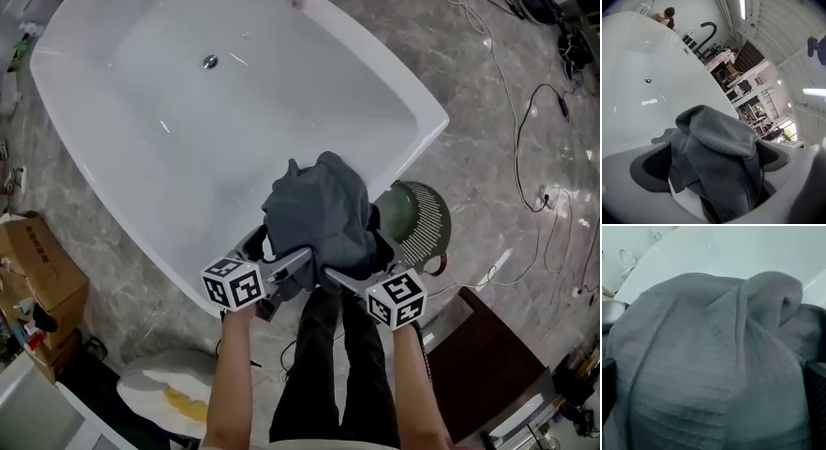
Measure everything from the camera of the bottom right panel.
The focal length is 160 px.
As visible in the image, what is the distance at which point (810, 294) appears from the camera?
0.125m

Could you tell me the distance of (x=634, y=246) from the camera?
102.42 inches

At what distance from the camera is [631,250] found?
8.663 feet

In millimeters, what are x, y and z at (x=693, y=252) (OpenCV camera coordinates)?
(-178, -743, 1231)

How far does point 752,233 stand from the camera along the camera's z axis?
1.726 feet

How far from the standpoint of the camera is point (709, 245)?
120.6cm

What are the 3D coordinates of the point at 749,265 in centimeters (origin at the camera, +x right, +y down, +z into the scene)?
(19.1, -36.2, 74.1)

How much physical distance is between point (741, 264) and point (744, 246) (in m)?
0.175

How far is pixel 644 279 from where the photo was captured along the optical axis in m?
0.797

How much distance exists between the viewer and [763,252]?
53.5 cm

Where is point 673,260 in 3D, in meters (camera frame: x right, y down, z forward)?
(-0.362, -0.660, 1.224)

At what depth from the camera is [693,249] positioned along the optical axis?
3.980 ft

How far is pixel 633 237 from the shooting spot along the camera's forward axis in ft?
8.144
